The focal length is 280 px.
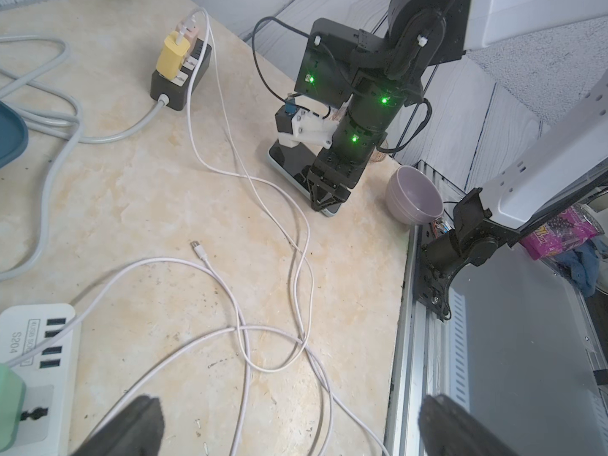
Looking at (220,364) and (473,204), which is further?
(473,204)

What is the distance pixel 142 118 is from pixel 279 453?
41.8 cm

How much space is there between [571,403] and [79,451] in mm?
773

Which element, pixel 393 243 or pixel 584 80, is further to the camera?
pixel 584 80

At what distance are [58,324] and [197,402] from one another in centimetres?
13.4

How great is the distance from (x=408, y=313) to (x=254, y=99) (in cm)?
43.6

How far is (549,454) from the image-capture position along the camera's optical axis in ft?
1.488

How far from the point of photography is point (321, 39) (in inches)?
11.64

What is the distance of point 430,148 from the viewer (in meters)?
0.743

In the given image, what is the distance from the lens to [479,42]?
27.9 centimetres

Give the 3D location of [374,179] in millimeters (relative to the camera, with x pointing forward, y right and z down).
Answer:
(596, 141, -91)

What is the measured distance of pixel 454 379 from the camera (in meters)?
0.433

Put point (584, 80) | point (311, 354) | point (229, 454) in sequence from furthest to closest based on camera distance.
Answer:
1. point (584, 80)
2. point (311, 354)
3. point (229, 454)

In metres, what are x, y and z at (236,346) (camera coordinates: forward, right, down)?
(0.299, -0.074, 0.121)

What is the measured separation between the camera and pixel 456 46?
0.282 m

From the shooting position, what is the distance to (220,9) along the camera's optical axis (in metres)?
0.619

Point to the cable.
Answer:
(201,255)

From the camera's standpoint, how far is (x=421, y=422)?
0.097 meters
